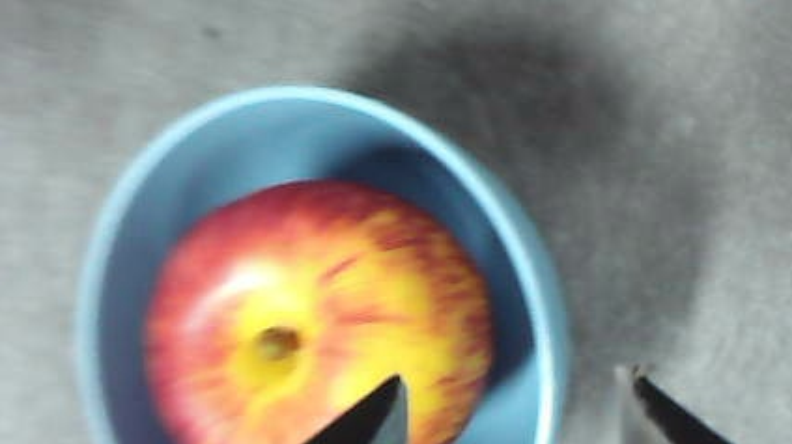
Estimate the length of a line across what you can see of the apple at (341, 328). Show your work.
Actual size ≈ 7.5 cm
Opposite edges: (146, 341), (489, 319)
Size in pixels = √((489 - 146)² + (341 - 319)²) = 344 px
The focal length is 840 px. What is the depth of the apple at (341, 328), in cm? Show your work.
Distance from the camera = focal length · actual size / size in pixels = 840 · 7.5 / 344 = 18.3 cm
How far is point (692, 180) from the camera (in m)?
0.21
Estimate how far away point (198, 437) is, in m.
0.18
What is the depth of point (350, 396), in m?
0.17
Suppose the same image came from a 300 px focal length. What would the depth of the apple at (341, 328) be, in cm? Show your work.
Distance from the camera = focal length · actual size / size in pixels = 300 · 7.5 / 344 = 6.5 cm
